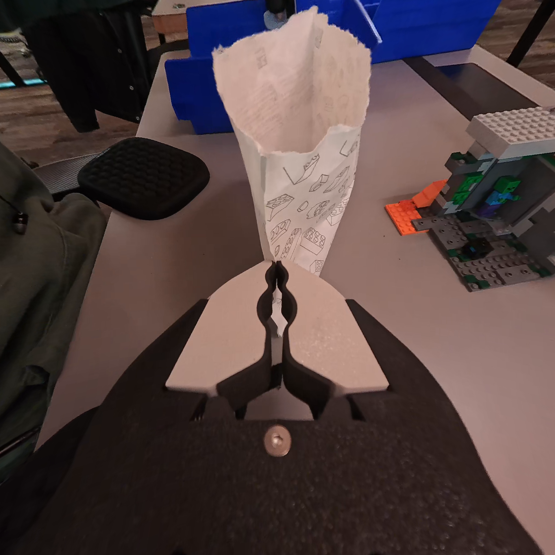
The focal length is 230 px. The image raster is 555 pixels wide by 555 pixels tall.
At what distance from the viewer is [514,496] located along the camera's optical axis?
0.151 m

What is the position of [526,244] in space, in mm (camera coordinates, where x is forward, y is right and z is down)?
(244, 260, -35)

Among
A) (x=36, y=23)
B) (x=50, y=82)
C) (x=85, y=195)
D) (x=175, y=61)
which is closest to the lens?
(x=175, y=61)

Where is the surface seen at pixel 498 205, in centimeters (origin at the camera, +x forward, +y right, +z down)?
(25.0, 23.7, -7.8)

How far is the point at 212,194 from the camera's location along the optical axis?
1.037ft

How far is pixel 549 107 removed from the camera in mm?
214

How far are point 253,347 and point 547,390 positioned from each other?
9.92 inches

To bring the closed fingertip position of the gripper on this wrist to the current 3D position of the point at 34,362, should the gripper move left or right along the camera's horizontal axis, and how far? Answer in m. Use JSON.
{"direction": "left", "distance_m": 0.192}

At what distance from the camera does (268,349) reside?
74 mm

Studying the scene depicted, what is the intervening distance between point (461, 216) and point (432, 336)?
0.513 ft

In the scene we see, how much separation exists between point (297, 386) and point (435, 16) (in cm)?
75.3

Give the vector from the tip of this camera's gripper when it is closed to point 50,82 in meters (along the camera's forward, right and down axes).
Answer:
(0.765, -0.887, -0.752)

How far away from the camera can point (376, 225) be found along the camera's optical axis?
27.6 centimetres

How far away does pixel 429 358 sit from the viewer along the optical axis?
0.646ft

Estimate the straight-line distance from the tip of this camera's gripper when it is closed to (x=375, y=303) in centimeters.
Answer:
12.9

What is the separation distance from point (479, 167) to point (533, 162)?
2.05 inches

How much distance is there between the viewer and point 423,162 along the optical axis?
1.095ft

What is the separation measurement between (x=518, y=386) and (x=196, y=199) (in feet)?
1.238

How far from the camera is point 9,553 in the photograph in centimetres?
13.3

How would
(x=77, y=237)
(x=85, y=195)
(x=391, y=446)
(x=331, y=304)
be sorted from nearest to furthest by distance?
1. (x=391, y=446)
2. (x=331, y=304)
3. (x=77, y=237)
4. (x=85, y=195)

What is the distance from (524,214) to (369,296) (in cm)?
18.4

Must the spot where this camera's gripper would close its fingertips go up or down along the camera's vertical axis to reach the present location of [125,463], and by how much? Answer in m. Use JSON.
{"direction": "down", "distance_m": 0.045}

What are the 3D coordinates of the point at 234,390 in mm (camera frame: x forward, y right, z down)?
(66, -12, 32)

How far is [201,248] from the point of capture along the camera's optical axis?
269 millimetres

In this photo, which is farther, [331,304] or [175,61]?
[175,61]

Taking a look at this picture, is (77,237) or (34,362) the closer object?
(34,362)

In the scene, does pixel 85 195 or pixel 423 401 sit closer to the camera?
pixel 423 401
